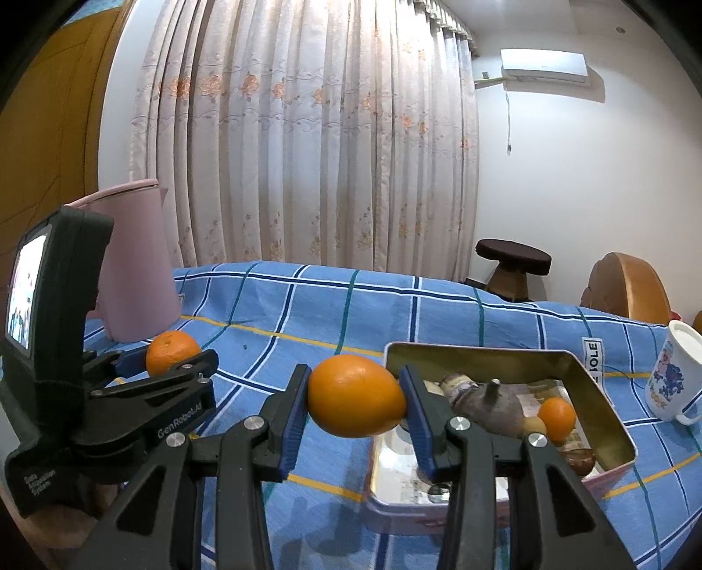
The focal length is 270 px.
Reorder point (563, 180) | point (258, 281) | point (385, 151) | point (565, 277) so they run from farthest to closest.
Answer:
1. point (565, 277)
2. point (563, 180)
3. point (385, 151)
4. point (258, 281)

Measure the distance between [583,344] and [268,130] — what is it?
1.180 meters

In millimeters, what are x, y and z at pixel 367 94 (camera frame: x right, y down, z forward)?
(69, -1020, 1038)

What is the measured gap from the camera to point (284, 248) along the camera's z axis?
117.5cm

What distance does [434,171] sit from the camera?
5.648ft

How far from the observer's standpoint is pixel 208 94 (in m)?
0.651

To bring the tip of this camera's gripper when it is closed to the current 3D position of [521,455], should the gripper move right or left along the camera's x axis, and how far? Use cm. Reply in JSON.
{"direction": "right", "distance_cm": 4.9}

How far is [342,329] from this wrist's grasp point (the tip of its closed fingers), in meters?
0.177

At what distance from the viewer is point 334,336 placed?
0.995ft

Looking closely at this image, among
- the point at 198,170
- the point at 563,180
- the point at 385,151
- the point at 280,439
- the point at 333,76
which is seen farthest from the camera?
the point at 563,180

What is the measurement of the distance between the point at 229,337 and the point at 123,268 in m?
0.177

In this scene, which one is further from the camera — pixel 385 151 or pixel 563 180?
pixel 563 180

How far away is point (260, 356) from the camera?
28.0cm

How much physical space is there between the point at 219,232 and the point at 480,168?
2.237 metres

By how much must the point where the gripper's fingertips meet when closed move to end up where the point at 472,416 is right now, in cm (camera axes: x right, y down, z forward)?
(8.0, 4.2, 3.2)

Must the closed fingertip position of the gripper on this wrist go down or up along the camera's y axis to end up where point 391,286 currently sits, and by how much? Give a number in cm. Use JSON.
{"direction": "up", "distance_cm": 5.4}

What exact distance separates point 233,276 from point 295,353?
0.543 feet

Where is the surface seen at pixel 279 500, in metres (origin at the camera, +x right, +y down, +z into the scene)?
(-0.047, 0.127, 0.133)

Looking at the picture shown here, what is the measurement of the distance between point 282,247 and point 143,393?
1.110 m

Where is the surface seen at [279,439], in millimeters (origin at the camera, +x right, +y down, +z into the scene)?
(-21, 40, 69)

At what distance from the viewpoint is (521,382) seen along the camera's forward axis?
23.3 cm

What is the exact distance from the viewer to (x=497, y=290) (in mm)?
1810

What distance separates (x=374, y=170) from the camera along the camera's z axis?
1.293 m

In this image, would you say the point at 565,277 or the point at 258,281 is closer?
the point at 258,281

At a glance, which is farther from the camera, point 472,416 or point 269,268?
point 269,268

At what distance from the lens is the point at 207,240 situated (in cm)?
87.8

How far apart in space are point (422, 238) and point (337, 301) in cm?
160.1
